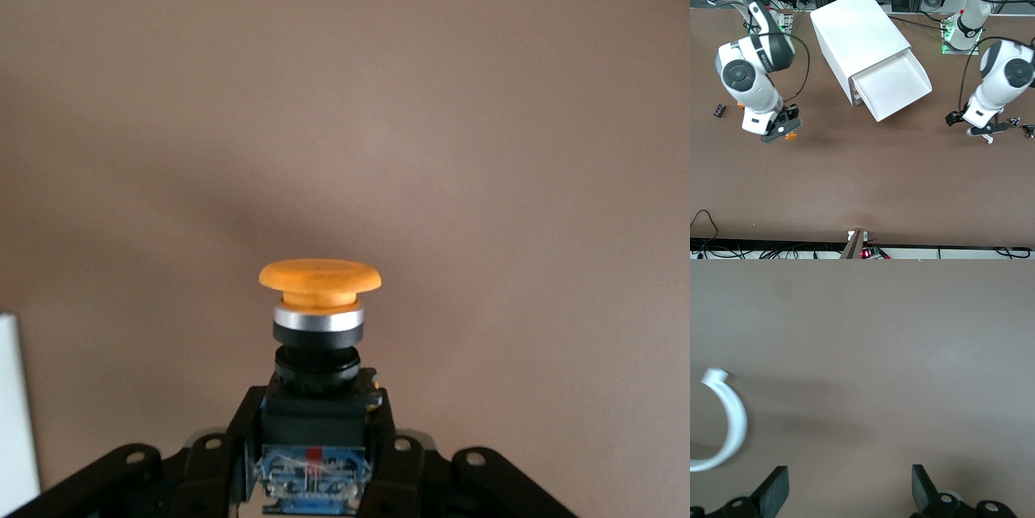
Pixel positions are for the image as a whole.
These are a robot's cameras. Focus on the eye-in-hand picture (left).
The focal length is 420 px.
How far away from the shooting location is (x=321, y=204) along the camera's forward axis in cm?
37.6

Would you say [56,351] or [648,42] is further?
[56,351]

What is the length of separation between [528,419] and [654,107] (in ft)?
1.04

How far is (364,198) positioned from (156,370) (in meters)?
0.26

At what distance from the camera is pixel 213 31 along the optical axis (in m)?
0.34

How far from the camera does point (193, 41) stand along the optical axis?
34.4 centimetres

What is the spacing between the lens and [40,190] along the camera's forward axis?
0.37 metres

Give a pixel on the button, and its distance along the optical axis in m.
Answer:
(318,280), 0.126 m

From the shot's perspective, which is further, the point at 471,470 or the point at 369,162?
the point at 369,162

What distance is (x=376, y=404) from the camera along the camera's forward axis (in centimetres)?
13.7

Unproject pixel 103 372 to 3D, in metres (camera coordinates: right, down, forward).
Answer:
(-0.241, 0.110, 0.407)

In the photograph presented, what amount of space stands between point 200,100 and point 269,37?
7.8 centimetres

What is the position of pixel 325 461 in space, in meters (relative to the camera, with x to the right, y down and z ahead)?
(-0.007, 0.062, 0.128)

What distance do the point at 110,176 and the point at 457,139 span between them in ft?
1.01

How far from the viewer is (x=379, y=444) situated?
4.77 inches

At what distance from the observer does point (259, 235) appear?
38.0cm

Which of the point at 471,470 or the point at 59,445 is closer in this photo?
the point at 471,470

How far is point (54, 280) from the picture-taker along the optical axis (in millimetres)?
386
